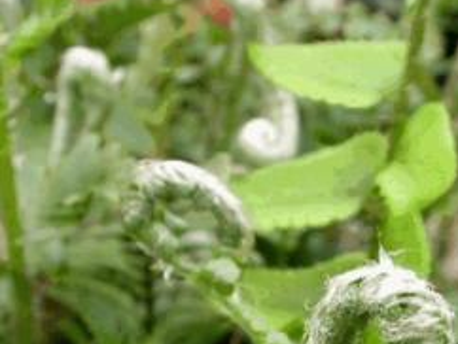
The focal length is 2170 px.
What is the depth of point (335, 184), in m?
0.54
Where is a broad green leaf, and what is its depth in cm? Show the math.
Position in the image: (334, 70)
Endpoints: (254, 65), (402, 74)
Apparent size = √((402 − 254)² + (74 − 65)²) = 148 px
Real size ≈ 3.7 cm
Depth = focal length × real size ÷ apparent size = 2170 × 3.7 ÷ 148 = 54.2 cm
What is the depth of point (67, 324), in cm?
59.2
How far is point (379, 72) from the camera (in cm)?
53.8
